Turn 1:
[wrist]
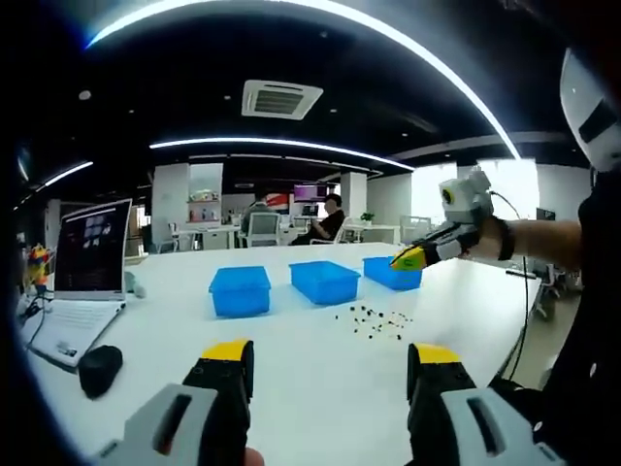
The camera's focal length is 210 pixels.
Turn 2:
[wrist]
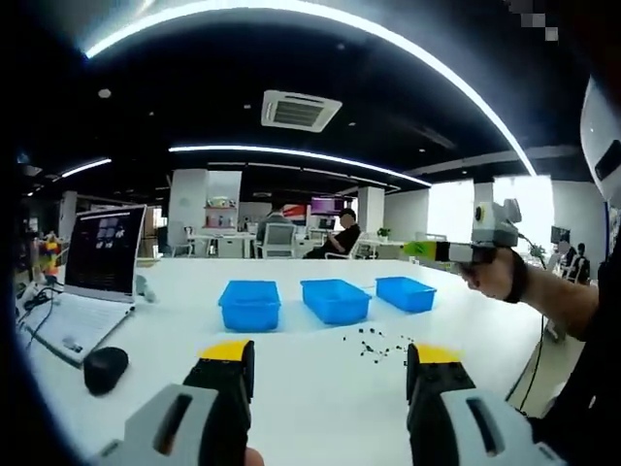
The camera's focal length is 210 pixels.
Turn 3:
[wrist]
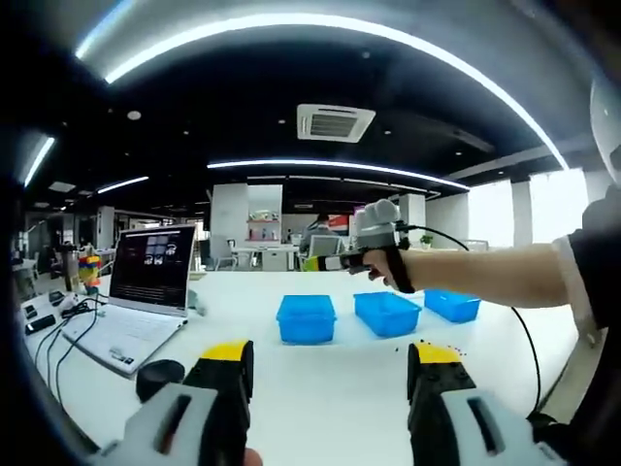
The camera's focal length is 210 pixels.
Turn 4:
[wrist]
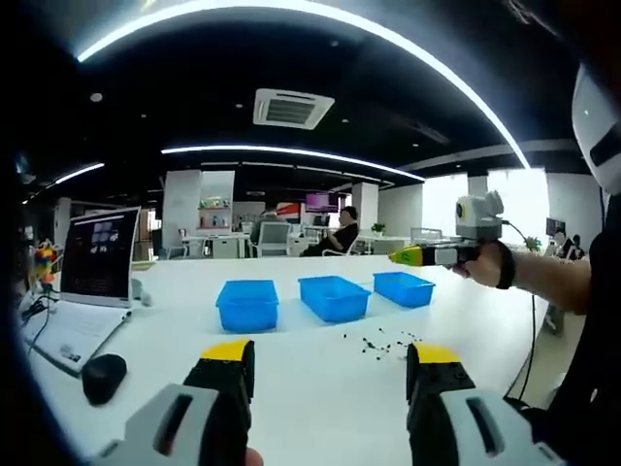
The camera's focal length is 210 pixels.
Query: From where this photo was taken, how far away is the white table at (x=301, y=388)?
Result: 21 centimetres
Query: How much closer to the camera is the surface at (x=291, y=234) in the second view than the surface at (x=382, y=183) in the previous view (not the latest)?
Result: 181 centimetres
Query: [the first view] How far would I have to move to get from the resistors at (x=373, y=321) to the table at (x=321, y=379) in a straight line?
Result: 17 centimetres
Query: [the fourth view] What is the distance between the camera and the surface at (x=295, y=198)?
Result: 511 centimetres
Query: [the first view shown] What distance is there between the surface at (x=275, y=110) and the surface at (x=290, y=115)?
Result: 28 centimetres
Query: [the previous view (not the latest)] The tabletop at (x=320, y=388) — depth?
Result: 24 centimetres
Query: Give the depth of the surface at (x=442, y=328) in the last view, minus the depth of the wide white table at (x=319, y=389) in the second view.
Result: 14 centimetres
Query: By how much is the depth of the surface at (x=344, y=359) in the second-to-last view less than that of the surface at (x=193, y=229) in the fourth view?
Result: 357 centimetres
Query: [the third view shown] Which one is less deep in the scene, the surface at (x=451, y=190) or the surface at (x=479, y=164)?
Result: the surface at (x=479, y=164)
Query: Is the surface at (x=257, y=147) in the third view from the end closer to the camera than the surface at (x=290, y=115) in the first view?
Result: no
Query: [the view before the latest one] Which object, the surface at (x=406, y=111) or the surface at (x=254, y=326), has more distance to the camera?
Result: the surface at (x=406, y=111)
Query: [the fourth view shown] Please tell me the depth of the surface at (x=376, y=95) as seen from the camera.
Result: 193 centimetres
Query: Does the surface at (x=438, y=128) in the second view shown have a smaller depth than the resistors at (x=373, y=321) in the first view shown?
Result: no
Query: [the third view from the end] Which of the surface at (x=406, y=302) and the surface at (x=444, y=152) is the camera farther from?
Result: the surface at (x=444, y=152)
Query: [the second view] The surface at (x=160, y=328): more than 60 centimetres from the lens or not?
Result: no
